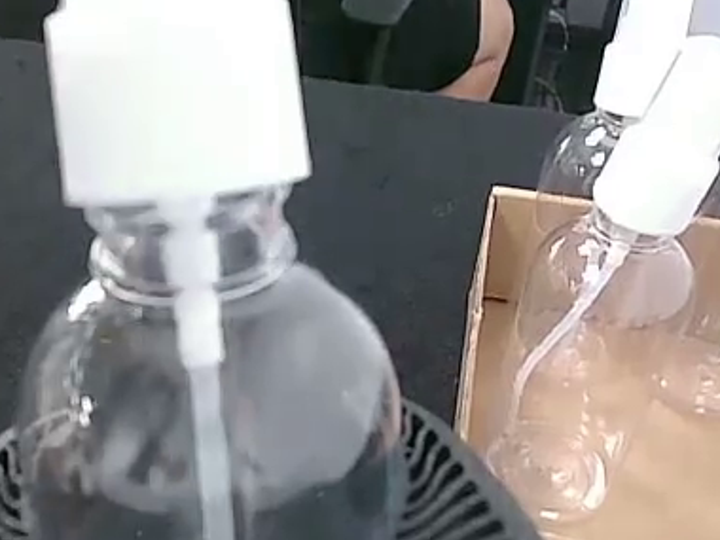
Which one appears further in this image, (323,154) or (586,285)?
(323,154)

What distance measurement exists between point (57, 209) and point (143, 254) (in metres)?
0.28

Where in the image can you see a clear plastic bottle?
(213,440)

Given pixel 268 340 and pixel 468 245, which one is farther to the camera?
pixel 468 245

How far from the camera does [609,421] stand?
258 millimetres

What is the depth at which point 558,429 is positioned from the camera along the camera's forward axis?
260 millimetres

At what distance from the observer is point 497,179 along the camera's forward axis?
37.3 centimetres

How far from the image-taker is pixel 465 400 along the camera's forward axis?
0.783 ft

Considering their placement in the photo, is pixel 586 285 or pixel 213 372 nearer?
pixel 213 372

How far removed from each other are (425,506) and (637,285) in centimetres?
13.2

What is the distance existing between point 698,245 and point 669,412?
56mm

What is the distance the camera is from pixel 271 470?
0.304 feet

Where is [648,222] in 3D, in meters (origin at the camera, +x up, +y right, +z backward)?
(0.011, 0.066, -0.208)

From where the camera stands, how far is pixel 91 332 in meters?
0.10

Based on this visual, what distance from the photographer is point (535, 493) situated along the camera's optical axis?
261 mm

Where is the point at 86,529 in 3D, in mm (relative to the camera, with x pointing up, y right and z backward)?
(-28, -30, -92)

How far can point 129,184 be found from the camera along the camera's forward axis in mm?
79

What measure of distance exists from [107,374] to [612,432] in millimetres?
201
